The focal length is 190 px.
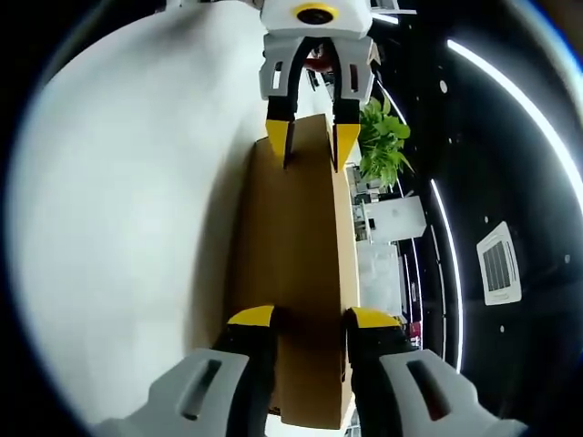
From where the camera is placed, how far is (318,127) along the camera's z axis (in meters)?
0.202

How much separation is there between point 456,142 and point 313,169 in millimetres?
3664

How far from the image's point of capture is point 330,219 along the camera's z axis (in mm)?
138

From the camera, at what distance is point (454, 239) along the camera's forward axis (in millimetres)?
3143

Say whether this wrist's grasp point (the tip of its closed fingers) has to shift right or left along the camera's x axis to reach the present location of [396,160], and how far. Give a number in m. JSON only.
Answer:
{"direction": "right", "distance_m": 0.330}

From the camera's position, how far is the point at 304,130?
20.6 cm

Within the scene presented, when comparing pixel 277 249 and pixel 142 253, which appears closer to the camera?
pixel 142 253

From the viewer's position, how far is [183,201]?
126 mm

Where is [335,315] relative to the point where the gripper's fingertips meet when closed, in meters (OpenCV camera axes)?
(0.007, 0.001, -0.022)

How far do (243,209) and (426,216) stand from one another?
559.5cm

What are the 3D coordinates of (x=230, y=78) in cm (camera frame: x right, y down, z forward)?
(-10.0, -19.2, 18.8)

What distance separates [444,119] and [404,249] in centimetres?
375.8

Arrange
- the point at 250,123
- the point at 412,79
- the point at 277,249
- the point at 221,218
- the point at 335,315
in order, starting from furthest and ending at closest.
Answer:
the point at 412,79 > the point at 250,123 > the point at 221,218 > the point at 277,249 > the point at 335,315

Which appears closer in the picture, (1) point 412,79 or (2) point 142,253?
(2) point 142,253

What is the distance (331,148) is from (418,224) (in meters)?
5.522

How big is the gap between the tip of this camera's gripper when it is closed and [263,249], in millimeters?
58

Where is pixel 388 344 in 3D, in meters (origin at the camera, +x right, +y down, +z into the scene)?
(0.035, 0.052, 0.063)

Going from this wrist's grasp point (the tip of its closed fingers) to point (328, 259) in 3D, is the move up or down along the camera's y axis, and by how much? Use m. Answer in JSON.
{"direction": "up", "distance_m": 0.030}

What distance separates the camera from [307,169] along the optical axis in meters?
0.172

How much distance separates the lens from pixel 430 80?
7.237 ft

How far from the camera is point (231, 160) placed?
188 mm

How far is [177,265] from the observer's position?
0.112 meters

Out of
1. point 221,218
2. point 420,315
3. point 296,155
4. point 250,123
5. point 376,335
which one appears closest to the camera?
point 376,335

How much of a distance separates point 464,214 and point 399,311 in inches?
121.06

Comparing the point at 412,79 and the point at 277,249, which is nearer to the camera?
the point at 277,249

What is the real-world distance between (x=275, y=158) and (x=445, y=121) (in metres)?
3.815

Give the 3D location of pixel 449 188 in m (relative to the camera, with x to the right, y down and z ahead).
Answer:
(2.977, -0.687, 3.084)
